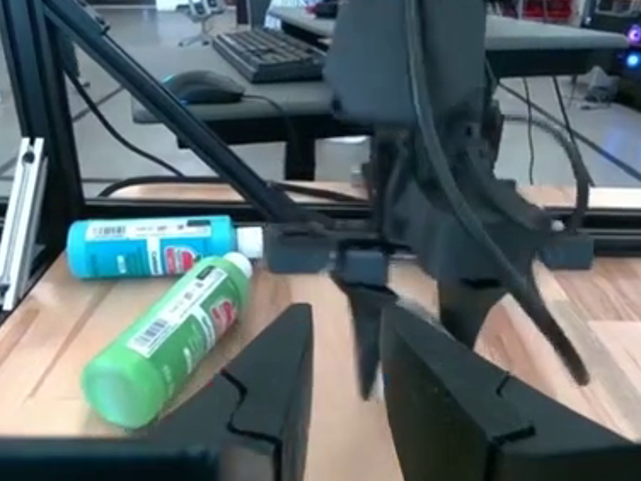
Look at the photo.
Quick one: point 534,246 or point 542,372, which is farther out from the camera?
point 542,372
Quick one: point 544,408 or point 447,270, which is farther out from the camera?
point 447,270
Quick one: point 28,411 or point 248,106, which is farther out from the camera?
point 248,106
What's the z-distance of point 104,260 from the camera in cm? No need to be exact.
45
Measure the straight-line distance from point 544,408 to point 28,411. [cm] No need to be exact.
35
